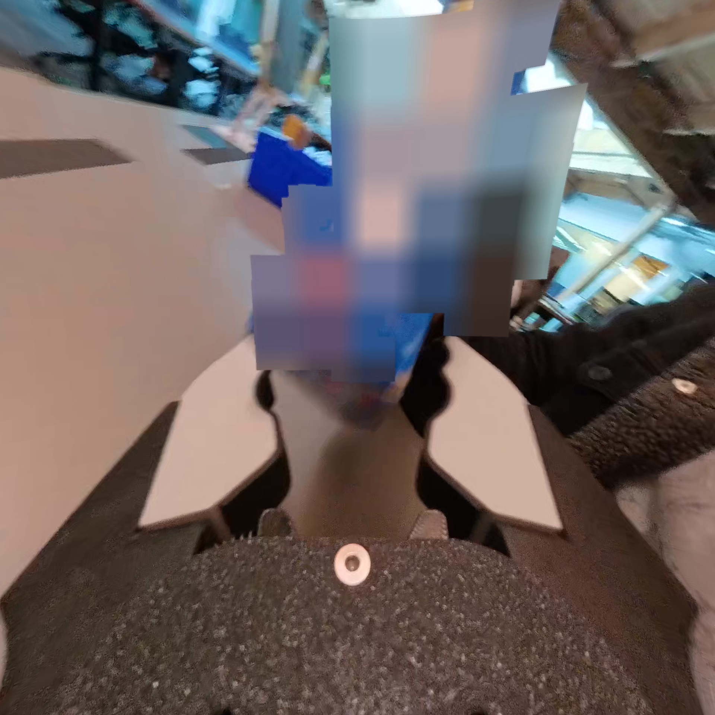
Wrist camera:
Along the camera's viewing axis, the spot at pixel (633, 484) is 28.1 centimeters out.
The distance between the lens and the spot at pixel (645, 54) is 330.9 centimeters.
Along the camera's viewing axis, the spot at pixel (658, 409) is 26.8 centimeters out.
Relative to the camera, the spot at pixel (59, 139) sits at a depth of 33.7 centimeters.
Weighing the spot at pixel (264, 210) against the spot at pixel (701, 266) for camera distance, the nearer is the spot at pixel (264, 210).
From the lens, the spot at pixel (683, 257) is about 455.6 centimeters away.
